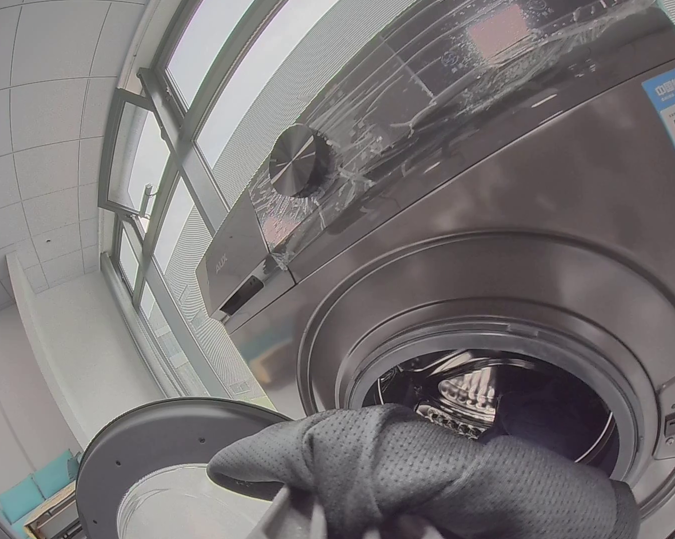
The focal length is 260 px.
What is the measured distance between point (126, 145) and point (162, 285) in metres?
1.403

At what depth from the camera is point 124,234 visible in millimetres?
2628

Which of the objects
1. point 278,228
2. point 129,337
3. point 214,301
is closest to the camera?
point 278,228

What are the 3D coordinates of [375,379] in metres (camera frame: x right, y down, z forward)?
(0.038, 0.108, 0.240)

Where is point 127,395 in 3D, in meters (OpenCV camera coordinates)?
(-2.692, 1.499, 2.461)

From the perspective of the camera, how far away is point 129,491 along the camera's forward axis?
200 millimetres

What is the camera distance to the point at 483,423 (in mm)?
472

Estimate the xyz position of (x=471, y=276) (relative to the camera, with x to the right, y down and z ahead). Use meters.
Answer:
(0.094, 0.003, 0.171)

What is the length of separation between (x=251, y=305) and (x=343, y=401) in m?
0.163

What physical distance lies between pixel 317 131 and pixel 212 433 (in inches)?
13.36

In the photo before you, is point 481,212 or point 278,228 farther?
point 278,228

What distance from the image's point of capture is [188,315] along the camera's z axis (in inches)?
90.60

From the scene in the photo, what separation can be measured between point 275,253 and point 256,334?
13.8cm

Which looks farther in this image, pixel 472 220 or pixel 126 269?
pixel 126 269

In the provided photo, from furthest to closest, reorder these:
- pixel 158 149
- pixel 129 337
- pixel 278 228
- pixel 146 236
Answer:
pixel 129 337
pixel 146 236
pixel 158 149
pixel 278 228

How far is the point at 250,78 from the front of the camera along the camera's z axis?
1.138 metres

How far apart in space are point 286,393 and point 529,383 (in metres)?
0.432

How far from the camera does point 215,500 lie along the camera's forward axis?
21.6 centimetres

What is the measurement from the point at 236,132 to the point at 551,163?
151.4 centimetres

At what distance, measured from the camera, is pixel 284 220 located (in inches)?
9.09

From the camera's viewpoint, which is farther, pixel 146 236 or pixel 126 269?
pixel 126 269

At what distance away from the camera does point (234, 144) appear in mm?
1326

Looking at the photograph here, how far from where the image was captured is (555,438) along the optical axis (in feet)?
0.839
